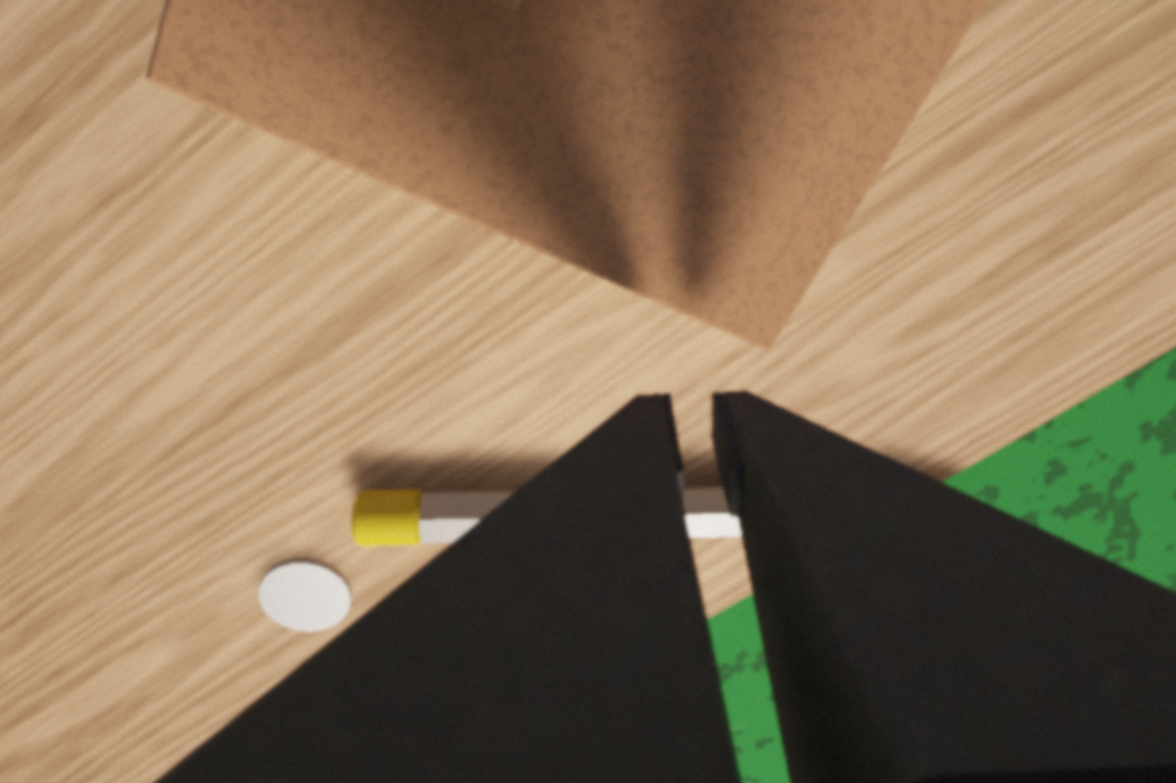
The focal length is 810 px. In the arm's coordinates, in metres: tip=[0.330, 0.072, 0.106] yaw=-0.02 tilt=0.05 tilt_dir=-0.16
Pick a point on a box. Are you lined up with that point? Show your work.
Box: pixel (643, 23)
Where the gripper would land: (650, 279)
Offset right in the picture ≈ -0.004 m
Offset up in the picture ≈ 0.046 m
Picture right, in the arm's axes = (cos(yaw), sin(yaw)) = (cos(-0.02), sin(-0.02)) = (1.000, -0.020)
Picture up, in the arm's axes = (-sin(yaw), cos(yaw)) = (0.020, 1.000)
Move = offset right × picture right + offset up × picture up = -0.004 × (1.000, -0.020) + 0.046 × (0.020, 1.000) = (-0.003, 0.046) m
New position = tip + move = (0.330, 0.072) + (-0.003, 0.046) = (0.327, 0.118) m
Distance to move = √((-0.003)² + 0.046²) = 0.046 m
Lined up (within 0.02 m)? 0.046 ≥ 0.02, so no
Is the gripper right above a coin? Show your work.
Coin: pixel (306, 594)
Where the gripper would land: (650, 279)
Offset right in the picture ≈ -0.074 m
Offset up in the picture ≈ -0.066 m
Picture right, in the arm's axes = (cos(yaw), sin(yaw)) = (cos(-0.02), sin(-0.02)) = (1.000, -0.020)
Picture up, in the arm's axes = (-sin(yaw), cos(yaw)) = (0.020, 1.000)
Move = offset right × picture right + offset up × picture up = -0.074 × (1.000, -0.020) + (-0.066) × (0.020, 1.000) = (-0.075, -0.065) m
New position = tip + move = (0.330, 0.072) + (-0.075, -0.065) = (0.255, 0.007) m
Distance to move = √((-0.075)² + (-0.065)²) = 0.099 m
Lined up (within 0.02 m)? 0.099 ≥ 0.02, so no
